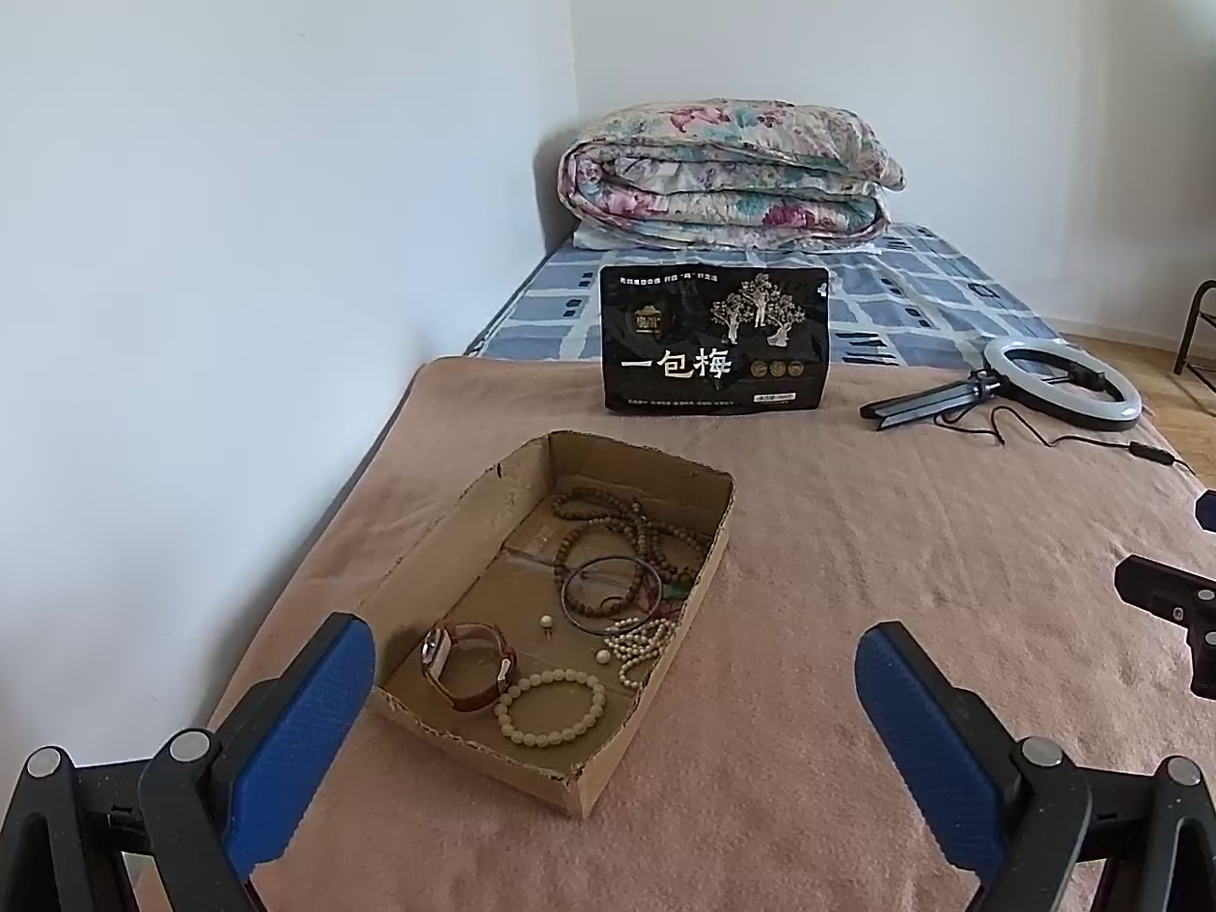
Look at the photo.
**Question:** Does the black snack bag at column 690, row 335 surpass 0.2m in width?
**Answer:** No.

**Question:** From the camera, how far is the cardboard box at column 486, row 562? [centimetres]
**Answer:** 43.2cm.

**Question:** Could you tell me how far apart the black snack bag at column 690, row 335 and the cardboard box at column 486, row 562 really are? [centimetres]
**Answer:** 29.9cm.

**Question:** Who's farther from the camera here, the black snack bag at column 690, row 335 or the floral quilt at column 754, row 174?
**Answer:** The floral quilt.

